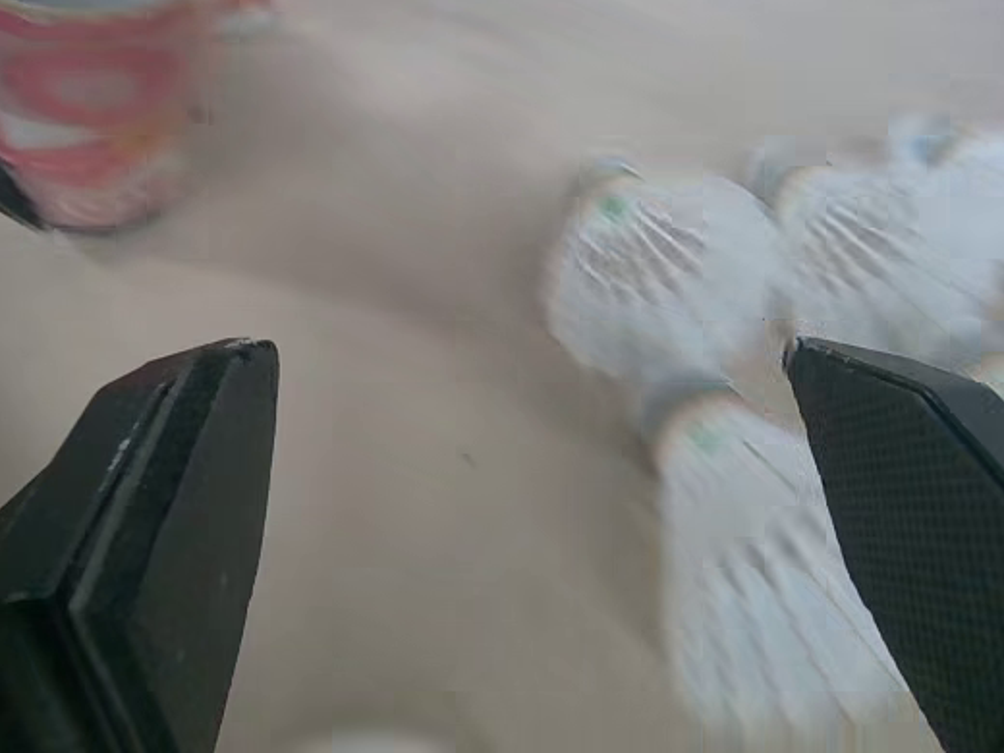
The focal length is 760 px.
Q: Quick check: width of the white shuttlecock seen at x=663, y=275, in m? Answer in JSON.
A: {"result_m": 0.064}
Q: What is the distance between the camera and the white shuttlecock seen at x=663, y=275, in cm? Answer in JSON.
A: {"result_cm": 22.1}
